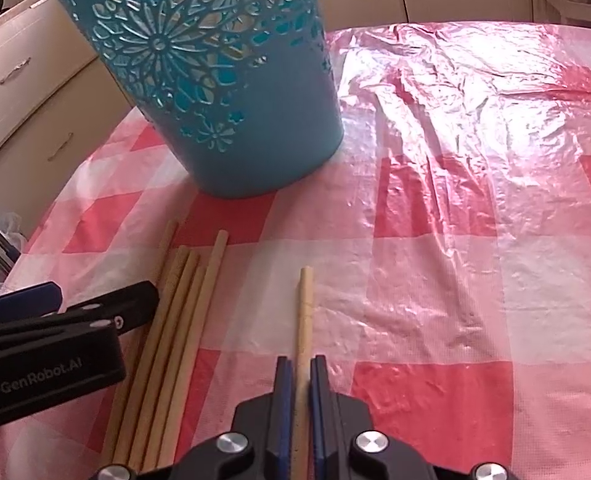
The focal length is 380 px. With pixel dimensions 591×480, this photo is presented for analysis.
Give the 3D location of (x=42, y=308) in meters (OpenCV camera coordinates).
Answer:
(-0.149, 0.036, 0.185)

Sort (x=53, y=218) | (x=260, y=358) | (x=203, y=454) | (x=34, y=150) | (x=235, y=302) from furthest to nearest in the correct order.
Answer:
(x=34, y=150) → (x=53, y=218) → (x=235, y=302) → (x=260, y=358) → (x=203, y=454)

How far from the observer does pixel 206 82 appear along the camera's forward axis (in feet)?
0.502

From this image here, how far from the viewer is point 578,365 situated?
9.5 centimetres

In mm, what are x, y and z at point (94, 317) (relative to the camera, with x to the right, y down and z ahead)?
(-70, 25, 116)

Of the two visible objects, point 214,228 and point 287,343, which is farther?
point 214,228

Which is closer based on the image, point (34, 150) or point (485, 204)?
point (485, 204)

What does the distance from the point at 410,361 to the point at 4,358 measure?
12.7cm

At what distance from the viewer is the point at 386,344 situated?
12.7cm

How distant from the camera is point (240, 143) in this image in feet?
0.592

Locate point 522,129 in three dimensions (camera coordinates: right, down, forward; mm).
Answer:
(126, -65, 179)

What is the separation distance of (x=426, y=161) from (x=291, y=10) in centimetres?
9.9

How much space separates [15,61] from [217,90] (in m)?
1.229

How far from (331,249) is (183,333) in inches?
2.91

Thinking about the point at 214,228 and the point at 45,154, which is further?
the point at 45,154

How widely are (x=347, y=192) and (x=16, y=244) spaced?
80.6 centimetres

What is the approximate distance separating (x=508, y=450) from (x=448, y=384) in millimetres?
31

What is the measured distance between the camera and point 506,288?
125 mm

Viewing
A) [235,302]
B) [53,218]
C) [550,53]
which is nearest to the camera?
[235,302]

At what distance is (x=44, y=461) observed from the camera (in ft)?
0.424

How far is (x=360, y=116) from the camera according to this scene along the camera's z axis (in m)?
0.230

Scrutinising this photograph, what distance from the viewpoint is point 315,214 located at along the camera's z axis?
0.601 feet

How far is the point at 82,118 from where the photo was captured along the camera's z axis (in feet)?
3.928
